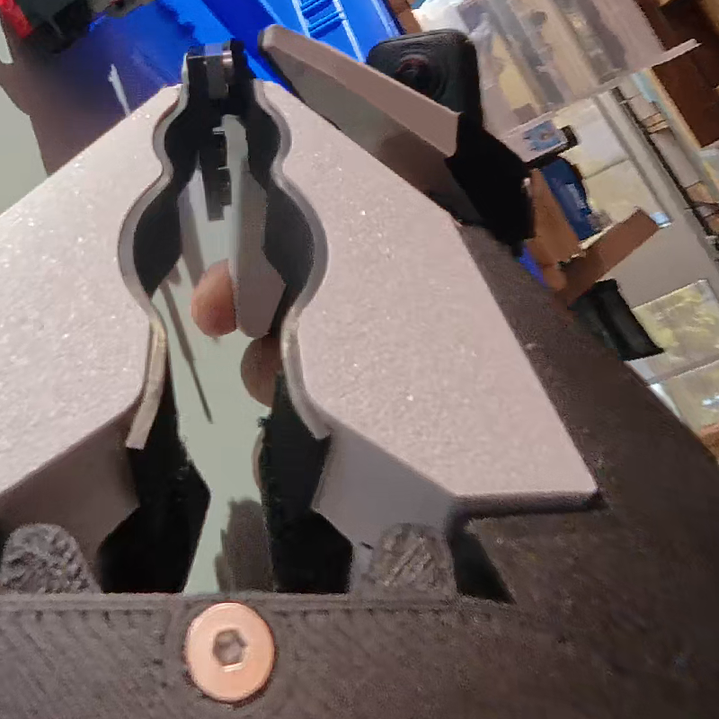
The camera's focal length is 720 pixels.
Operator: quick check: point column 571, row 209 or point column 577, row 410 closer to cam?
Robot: point column 577, row 410
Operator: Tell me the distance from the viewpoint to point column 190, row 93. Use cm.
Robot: ~12.3 cm
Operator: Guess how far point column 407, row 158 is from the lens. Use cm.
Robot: ~18.0 cm
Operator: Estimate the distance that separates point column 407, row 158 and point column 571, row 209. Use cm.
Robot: ~179.3 cm
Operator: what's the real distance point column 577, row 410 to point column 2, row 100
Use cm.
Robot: ~19.5 cm
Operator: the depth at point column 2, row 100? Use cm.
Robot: ~19.9 cm
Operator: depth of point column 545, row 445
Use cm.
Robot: ~7.7 cm
